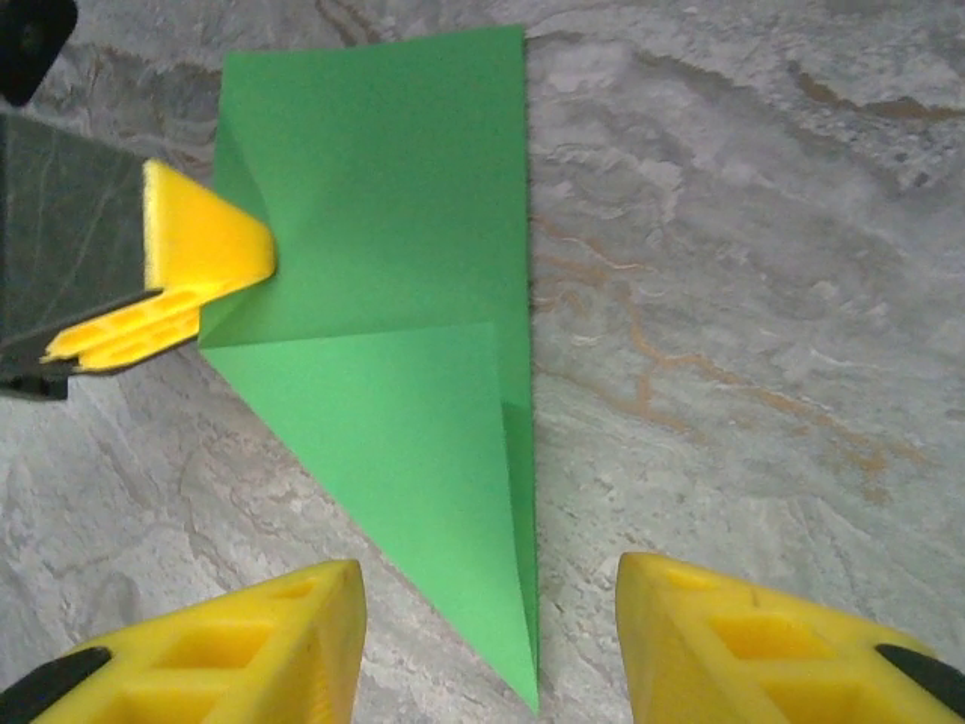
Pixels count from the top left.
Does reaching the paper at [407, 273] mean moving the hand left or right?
left

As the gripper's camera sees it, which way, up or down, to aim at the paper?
up

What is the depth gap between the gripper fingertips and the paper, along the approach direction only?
about 0.10 m

